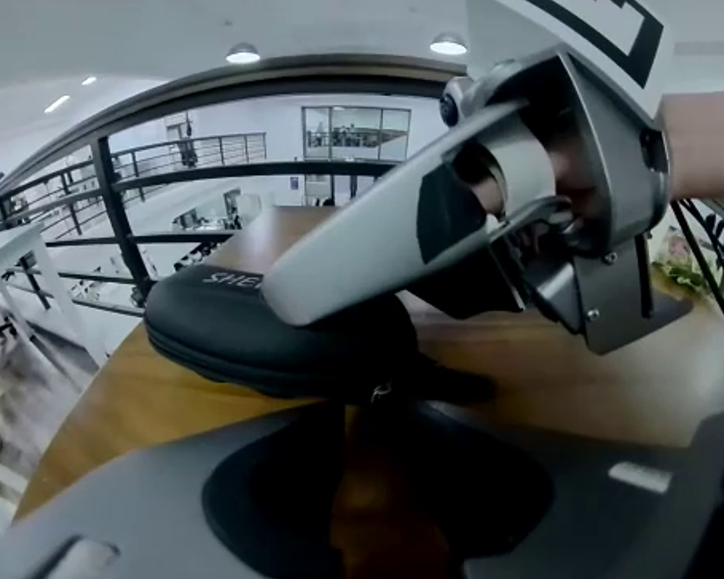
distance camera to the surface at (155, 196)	304.3 cm
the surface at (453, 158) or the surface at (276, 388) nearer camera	The surface at (453, 158)
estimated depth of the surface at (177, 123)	355.5 cm
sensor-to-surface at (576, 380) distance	12.4 cm
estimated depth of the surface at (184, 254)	388.3 cm
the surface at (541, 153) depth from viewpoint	6.8 cm
